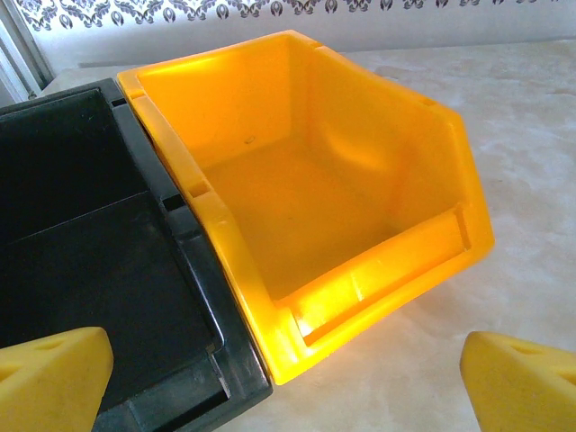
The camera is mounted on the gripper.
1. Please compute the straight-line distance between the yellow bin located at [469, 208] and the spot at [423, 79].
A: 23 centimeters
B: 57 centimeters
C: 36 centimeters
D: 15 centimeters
A
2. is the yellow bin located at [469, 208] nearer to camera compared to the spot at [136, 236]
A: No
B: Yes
B
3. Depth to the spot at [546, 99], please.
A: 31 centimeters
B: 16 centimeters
A
